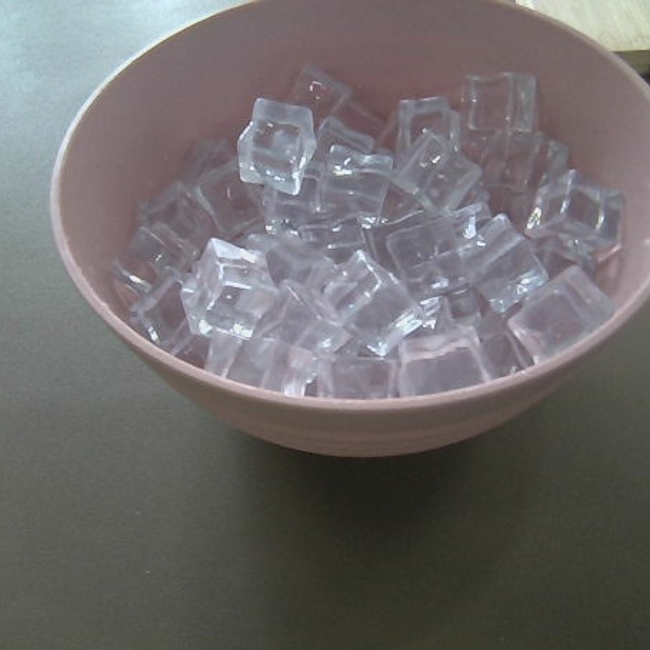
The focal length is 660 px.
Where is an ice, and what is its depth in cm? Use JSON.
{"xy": [562, 313], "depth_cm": 20.4}
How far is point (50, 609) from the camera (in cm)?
23.3
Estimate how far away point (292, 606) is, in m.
0.228
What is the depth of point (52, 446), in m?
0.269
